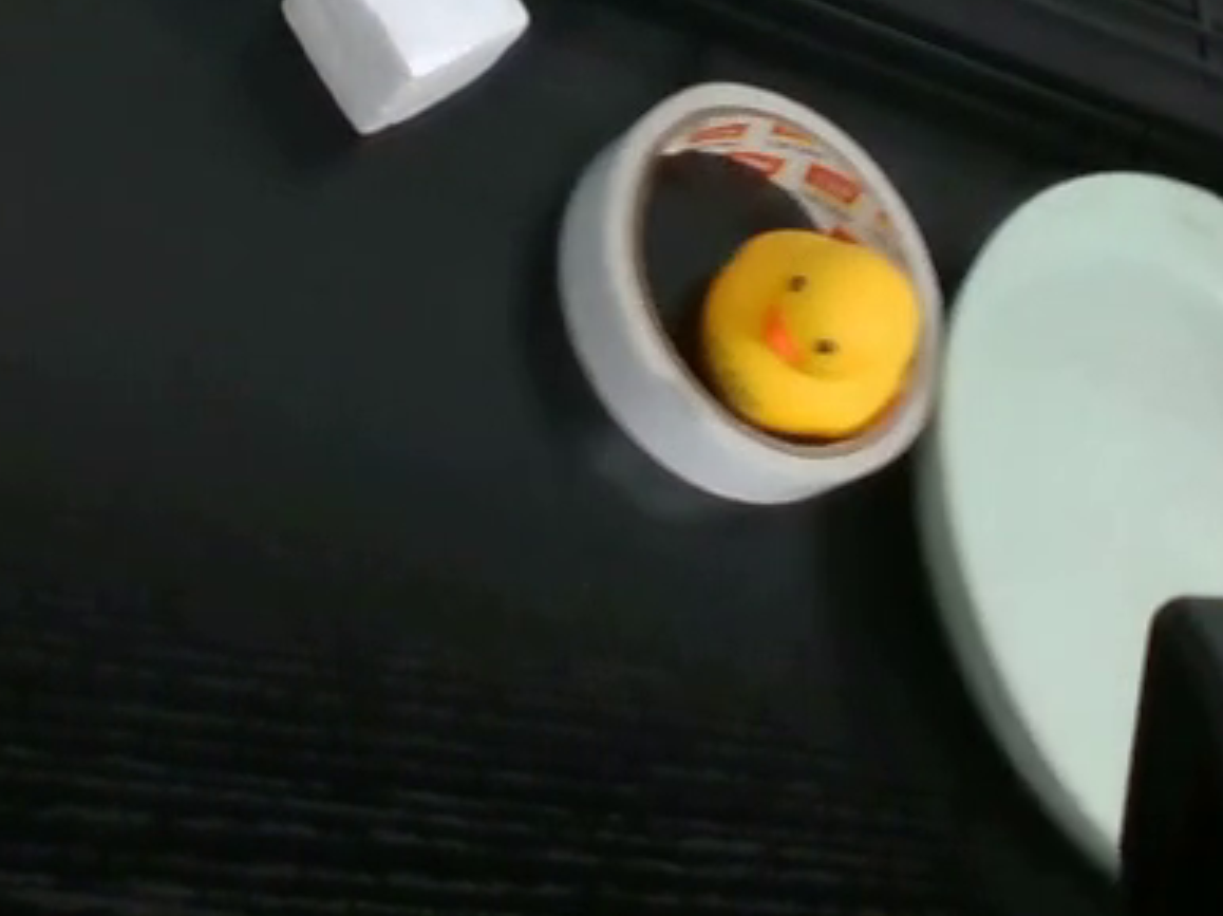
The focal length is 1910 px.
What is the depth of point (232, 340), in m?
0.36
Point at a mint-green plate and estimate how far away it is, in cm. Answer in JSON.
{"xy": [1173, 416], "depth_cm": 51.2}
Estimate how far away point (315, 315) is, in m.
0.38
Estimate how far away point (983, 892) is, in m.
0.41
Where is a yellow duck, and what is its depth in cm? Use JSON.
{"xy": [806, 324], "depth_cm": 40.0}
